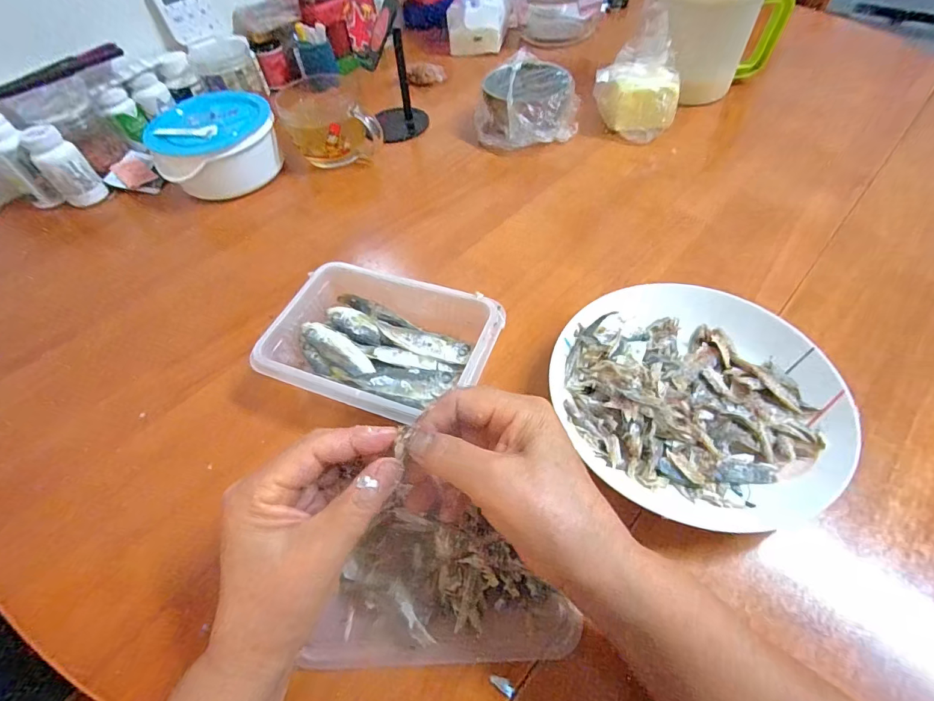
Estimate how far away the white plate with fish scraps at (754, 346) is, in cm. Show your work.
Endpoints: (554, 410), (859, 410)
Physical size ~ 23.4 cm
Size in pixels = 859 - 554 = 305 px
Focal length ~ 440 px
Distance from the camera = focal length * physical size / size in pixels = 440 * 23.4 / 305 = 33.8 cm
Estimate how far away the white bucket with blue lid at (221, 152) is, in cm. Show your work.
Endpoints: (144, 146), (279, 146)
Physical size ~ 17.9 cm
Size in pixels = 279 - 144 = 135 px
Distance from the camera = focal length * physical size / size in pixels = 440 * 17.9 / 135 = 58.3 cm
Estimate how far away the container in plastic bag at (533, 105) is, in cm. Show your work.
Endpoints: (475, 108), (578, 108)
Physical size ~ 14.0 cm
Size in pixels = 578 - 475 = 103 px
Distance from the camera = focal length * physical size / size in pixels = 440 * 14.0 / 103 = 59.8 cm
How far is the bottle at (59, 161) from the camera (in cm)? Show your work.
Endpoints: (30, 126), (97, 204)
Physical size ~ 13.3 cm
Size in pixels = sqrt((97 - 30)**2 + (204 - 126)**2) = 103 px
Distance from the camera = focal length * physical size / size in pixels = 440 * 13.3 / 103 = 56.8 cm
